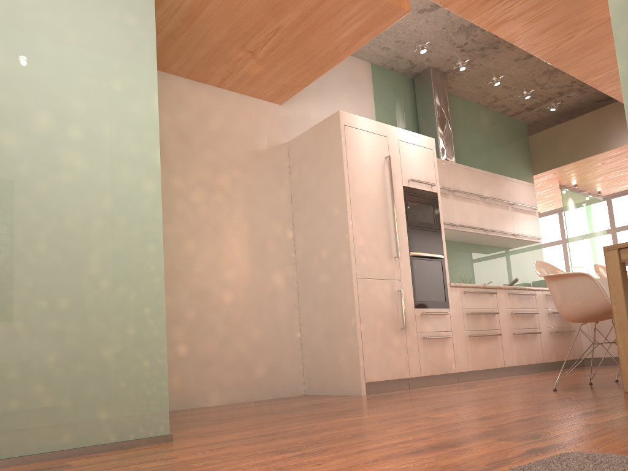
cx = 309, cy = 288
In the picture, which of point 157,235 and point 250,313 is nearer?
point 157,235

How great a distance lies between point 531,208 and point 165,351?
220 inches

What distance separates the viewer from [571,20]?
14.0ft

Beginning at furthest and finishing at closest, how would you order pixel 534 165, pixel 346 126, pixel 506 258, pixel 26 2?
pixel 534 165, pixel 506 258, pixel 346 126, pixel 26 2

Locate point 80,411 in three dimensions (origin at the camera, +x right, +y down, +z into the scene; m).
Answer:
(-0.87, 0.47, 2.06)

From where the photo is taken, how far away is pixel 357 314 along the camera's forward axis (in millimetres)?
4170

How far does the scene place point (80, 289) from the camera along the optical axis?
213 cm

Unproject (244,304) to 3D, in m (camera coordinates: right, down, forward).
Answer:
(-0.53, 0.13, 4.41)

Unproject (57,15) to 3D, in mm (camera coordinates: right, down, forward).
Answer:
(-1038, -1125, 2230)

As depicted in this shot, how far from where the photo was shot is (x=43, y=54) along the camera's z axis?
217cm

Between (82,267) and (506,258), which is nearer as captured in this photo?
(82,267)

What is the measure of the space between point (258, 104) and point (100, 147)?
2.77 m

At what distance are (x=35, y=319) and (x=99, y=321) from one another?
0.23 meters

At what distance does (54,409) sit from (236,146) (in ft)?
10.1

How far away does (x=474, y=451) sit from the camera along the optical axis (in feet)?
5.16

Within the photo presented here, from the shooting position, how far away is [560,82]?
6533 millimetres

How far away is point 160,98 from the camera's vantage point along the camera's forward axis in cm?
422

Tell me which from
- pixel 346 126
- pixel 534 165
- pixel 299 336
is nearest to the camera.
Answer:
pixel 346 126

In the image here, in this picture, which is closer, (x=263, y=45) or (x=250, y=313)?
(x=263, y=45)

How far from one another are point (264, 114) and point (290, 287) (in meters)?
1.56

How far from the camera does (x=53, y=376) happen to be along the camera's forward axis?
2020mm

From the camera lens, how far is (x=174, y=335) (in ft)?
13.1

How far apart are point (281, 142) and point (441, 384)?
257 cm
